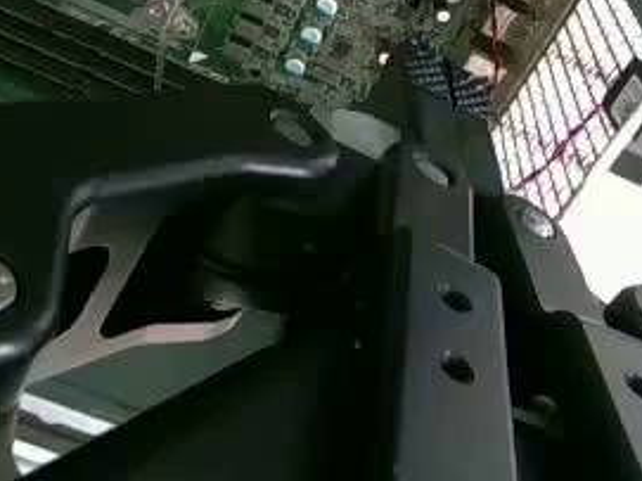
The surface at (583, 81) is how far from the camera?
~27.5 centimetres
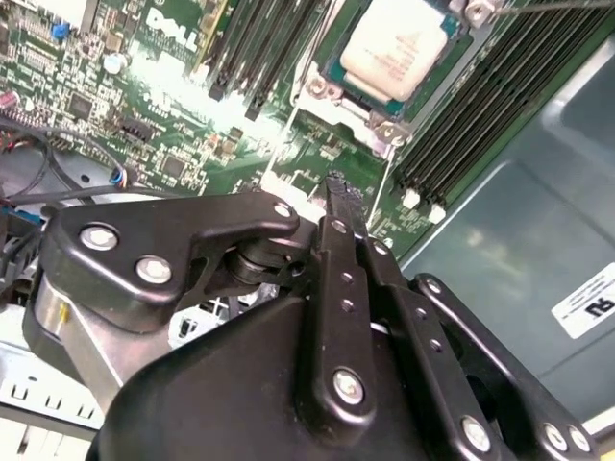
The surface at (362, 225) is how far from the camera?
~14.0 centimetres
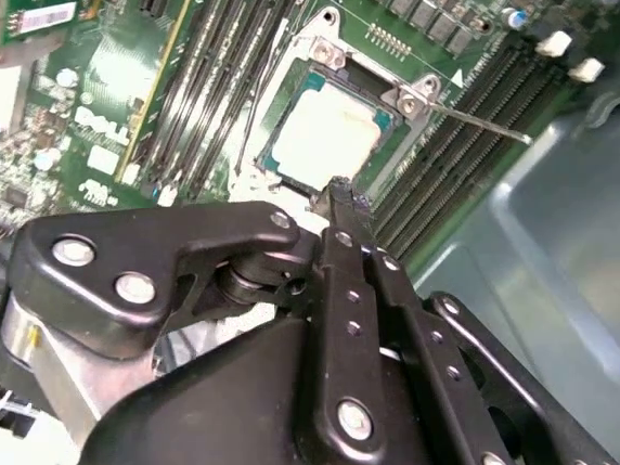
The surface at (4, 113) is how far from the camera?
~20.0 centimetres
